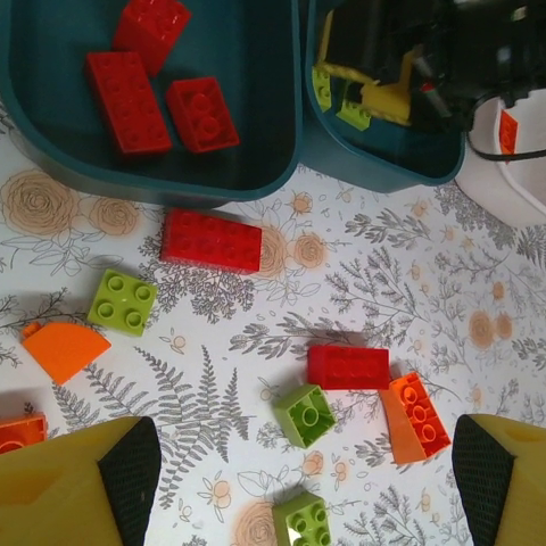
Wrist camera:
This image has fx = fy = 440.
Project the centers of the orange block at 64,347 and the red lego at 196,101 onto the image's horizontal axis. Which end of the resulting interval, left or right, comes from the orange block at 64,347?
left
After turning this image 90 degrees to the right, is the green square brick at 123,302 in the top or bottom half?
top
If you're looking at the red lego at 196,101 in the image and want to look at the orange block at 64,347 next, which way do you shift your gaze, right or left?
left
